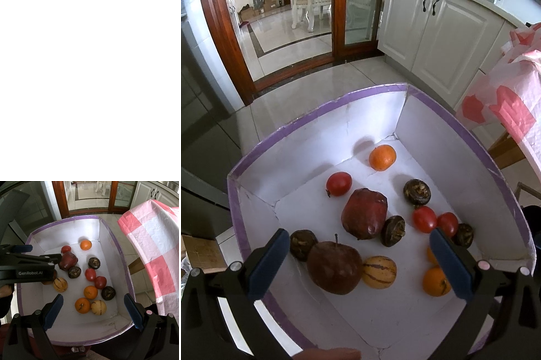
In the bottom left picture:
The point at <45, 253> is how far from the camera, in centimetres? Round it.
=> 32
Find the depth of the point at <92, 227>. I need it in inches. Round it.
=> 11
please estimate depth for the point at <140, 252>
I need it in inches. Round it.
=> 4
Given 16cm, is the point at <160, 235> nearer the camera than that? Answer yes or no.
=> Yes
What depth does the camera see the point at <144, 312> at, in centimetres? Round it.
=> 6
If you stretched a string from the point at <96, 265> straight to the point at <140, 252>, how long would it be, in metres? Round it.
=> 0.17
